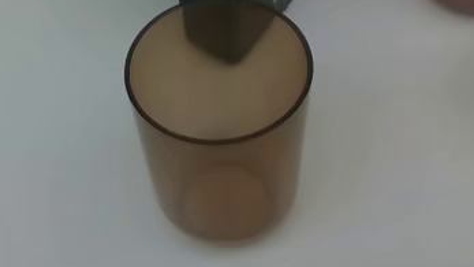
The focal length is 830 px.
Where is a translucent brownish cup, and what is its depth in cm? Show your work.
Position in the image: (217, 70)
Endpoints: (219, 2), (219, 240)
Apparent span = 240 - 2 = 238 px
Physical span ≈ 10.4 cm
Distance = focal length * physical span / apparent span = 830 * 10.4 / 238 = 36.3 cm
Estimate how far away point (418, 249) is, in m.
0.36
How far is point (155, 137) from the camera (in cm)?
32.3
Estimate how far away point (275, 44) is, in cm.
34.2
